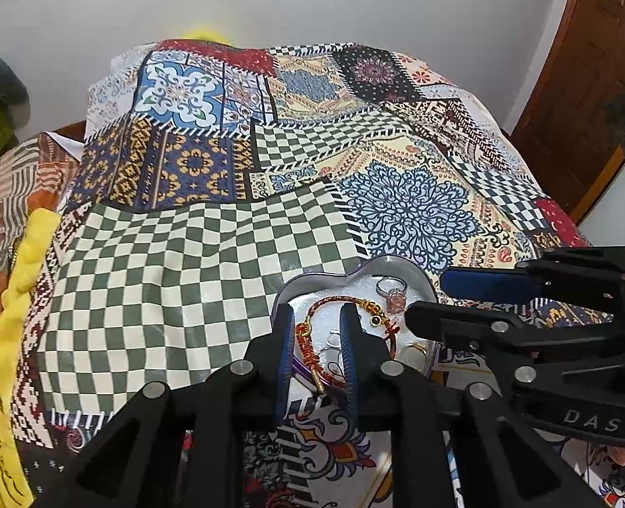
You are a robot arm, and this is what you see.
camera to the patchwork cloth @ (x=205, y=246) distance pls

~21.8 centimeters

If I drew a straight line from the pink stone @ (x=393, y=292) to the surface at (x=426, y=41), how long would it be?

~152.3 centimeters

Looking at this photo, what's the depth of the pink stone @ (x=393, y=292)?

~17.8 centimeters

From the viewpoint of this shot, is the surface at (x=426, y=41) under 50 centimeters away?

no

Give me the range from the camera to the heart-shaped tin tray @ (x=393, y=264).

~18.3 centimeters

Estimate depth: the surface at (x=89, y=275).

~17.0 centimeters

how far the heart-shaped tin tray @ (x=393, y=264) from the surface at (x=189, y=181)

~22.6 centimeters

